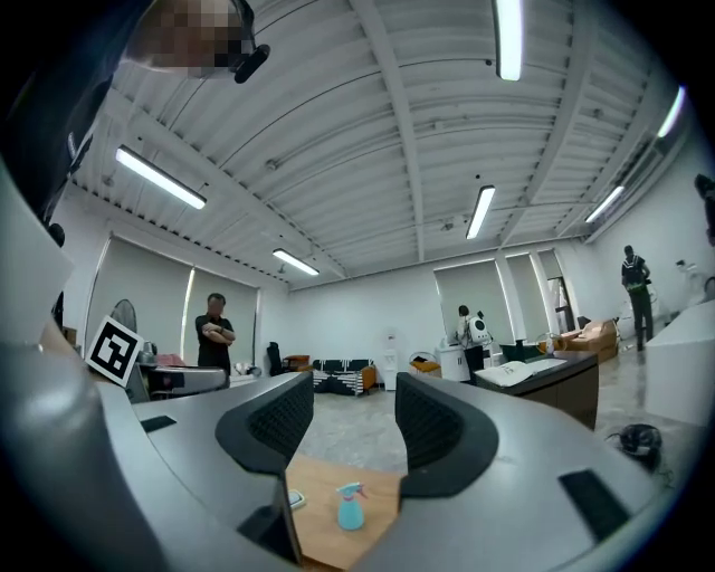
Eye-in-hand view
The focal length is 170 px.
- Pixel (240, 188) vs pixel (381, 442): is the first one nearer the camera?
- nope
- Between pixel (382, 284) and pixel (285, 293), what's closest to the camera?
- pixel (382, 284)
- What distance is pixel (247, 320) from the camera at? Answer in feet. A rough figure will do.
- 12 feet
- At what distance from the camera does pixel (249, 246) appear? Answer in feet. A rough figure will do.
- 9 feet
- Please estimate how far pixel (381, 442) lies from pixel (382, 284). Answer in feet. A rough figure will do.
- 10 feet
